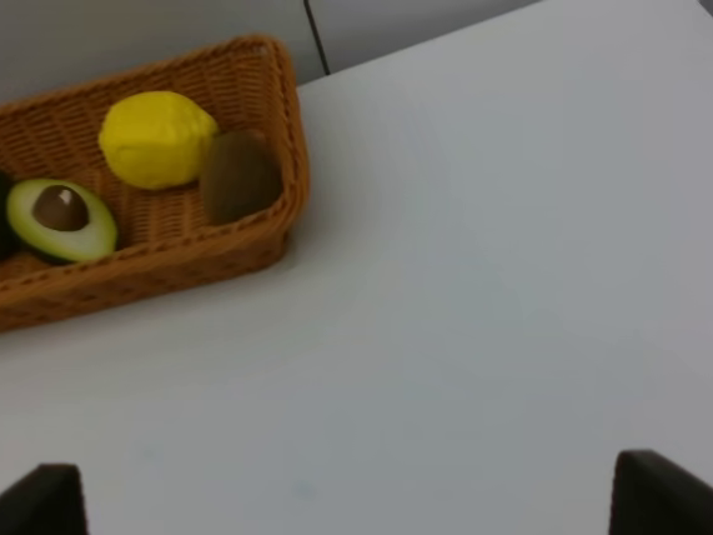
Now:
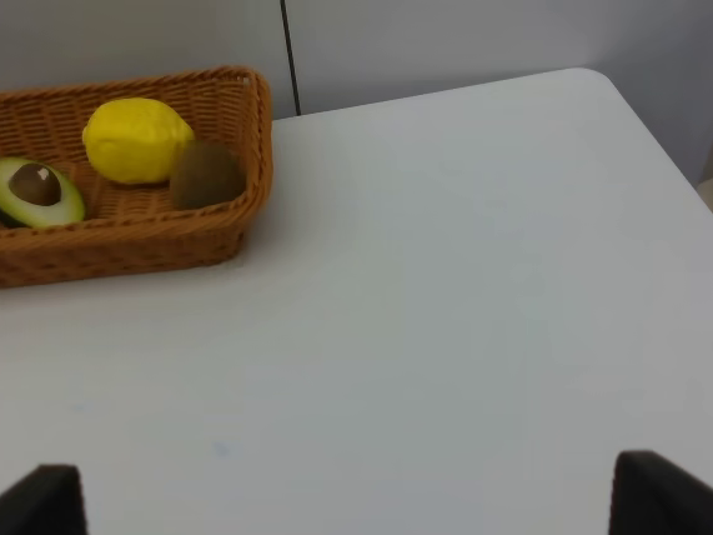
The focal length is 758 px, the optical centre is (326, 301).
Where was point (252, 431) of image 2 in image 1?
[328, 459]
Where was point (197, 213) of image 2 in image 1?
[235, 226]
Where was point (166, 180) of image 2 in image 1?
[196, 181]
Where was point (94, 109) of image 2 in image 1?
[106, 109]
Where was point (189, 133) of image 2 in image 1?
[211, 124]
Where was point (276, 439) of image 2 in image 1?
[354, 466]
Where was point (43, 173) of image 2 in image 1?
[65, 196]
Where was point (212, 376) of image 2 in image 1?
[277, 400]
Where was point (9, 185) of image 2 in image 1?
[33, 214]
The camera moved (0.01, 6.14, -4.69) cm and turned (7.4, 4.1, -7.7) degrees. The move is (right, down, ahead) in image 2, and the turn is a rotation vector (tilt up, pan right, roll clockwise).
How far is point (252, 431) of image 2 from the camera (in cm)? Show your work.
Match in image 1: (328, 459)
Lens distortion: small
Corrected for the turn = (328, 459) rotated by (-7.4, -4.1, 7.7) degrees = (244, 560)
Disparity in y = 560 - 431 = 129 px
Pixels from centre = 560 - 301 = 259 px
Depth = (focal length * move down - pixels from centre * move ahead) / disparity = (758 * 6.14 - 259 * (-4.69)) / 129 = (4654.12 - (-1214.71)) / 129 = 5868.83 / 129 = 45.5 cm
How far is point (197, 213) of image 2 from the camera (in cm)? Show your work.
Match in image 1: (235, 226)
Lens distortion: small
Corrected for the turn = (235, 226) rotated by (-7.4, -4.1, 7.7) degrees = (185, 308)
Disparity in y = 308 - 213 = 95 px
Pixels from centre = 308 - 301 = 7 px
Depth = (focal length * move down - pixels from centre * move ahead) / disparity = (758 * 6.14 - 7 * (-4.69)) / 95 = (4654.12 - (-32.83)) / 95 = 4686.95 / 95 = 49.3 cm
